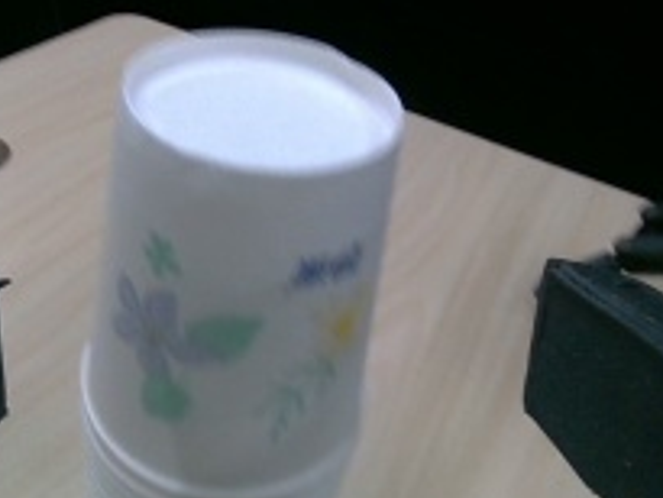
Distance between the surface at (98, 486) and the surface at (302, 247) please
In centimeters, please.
Around 10 cm.
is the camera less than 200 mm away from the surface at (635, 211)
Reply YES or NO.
NO
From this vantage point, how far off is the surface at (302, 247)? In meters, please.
0.12 m from the camera.
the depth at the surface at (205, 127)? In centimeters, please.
13 cm.
